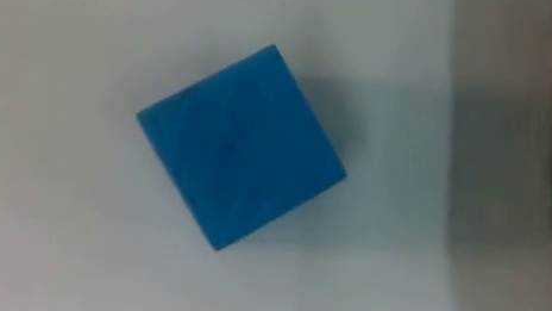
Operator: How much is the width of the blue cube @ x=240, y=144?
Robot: 49 mm wide.
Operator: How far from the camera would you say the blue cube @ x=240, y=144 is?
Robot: The blue cube @ x=240, y=144 sits about 231 mm away.
